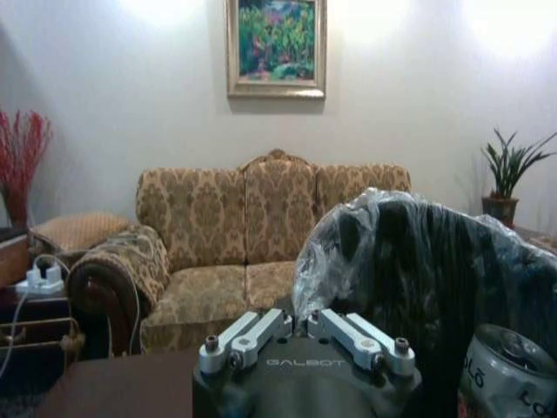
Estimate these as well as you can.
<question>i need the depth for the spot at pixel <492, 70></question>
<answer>2541 mm</answer>
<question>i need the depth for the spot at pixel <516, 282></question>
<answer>236 mm</answer>
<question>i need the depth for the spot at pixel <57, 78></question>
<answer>2018 mm</answer>
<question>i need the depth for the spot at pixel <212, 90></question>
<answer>2200 mm</answer>
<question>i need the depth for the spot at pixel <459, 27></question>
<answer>2451 mm</answer>
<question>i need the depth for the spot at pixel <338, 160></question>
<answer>2407 mm</answer>
